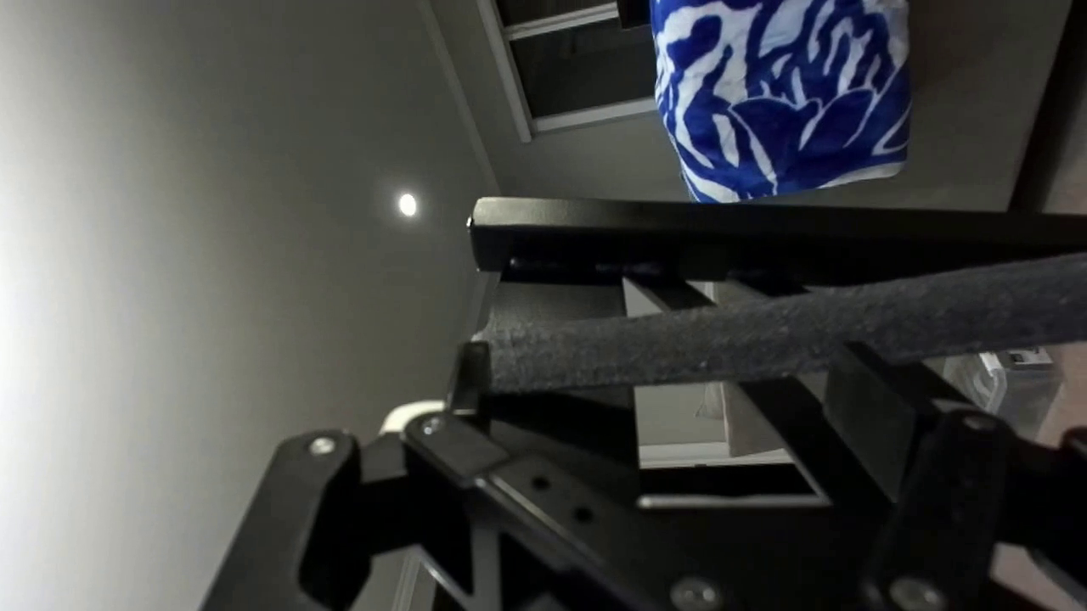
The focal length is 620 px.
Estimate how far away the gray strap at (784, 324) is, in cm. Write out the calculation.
Physical size ≈ 2.1 cm
Endpoints: (781, 297), (791, 374)
Apparent size = sqrt((791 - 781)^2 + (374 - 297)^2) = 78 px
Distance from the camera = focal length * physical size / apparent size = 620 * 2.1 / 78 = 16.7 cm
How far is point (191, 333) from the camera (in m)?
2.146
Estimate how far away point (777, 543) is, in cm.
8.8
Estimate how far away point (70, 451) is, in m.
1.714
